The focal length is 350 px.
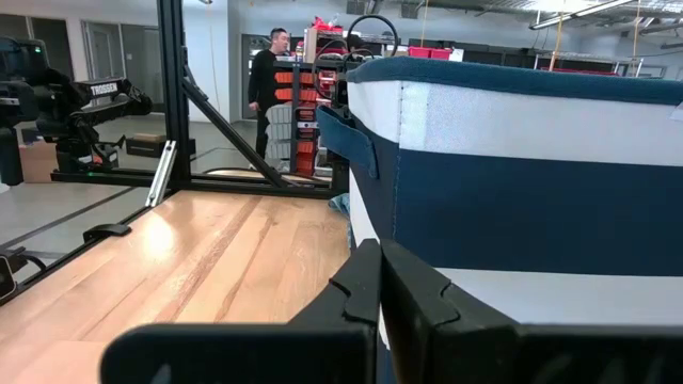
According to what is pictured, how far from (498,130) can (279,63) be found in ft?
9.000

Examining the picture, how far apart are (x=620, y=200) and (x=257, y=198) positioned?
0.647m

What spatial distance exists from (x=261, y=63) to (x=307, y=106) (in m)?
0.544

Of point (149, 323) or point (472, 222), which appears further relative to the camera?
point (149, 323)

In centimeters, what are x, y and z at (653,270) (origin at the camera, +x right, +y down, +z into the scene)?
(17.8, 4.3, 19.5)

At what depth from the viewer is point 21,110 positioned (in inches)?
18.32

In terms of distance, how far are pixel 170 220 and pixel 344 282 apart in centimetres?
62.0

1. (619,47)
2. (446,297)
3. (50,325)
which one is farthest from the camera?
(619,47)

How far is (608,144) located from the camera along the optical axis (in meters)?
0.177

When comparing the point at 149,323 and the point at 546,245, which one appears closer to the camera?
the point at 546,245

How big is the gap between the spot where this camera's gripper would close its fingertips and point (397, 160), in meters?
0.088

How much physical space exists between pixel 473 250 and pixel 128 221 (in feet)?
1.980

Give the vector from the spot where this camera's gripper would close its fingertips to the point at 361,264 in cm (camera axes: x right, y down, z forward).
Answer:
(-0.6, -0.2, -2.5)

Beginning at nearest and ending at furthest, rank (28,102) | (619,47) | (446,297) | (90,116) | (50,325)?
(446,297)
(50,325)
(28,102)
(90,116)
(619,47)

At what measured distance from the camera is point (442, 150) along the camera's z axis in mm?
183

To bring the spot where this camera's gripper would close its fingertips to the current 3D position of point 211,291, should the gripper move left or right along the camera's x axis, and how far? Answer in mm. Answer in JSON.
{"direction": "left", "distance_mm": 170}

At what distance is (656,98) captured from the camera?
165 millimetres

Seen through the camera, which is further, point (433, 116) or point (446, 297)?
point (433, 116)

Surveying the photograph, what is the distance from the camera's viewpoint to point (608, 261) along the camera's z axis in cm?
19.3

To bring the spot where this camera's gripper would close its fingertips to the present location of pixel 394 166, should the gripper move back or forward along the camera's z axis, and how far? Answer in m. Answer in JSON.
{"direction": "forward", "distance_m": 0.080}

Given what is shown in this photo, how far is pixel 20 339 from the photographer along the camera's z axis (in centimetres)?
33.2

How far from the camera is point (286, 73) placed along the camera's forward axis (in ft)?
8.762

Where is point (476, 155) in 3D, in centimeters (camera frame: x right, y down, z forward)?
(7.1, -2.1, 18.3)

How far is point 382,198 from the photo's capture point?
208mm

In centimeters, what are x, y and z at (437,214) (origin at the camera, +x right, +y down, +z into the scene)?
(5.3, 1.1, 19.6)

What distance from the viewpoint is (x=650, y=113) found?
0.170 m

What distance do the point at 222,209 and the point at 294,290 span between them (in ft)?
1.005
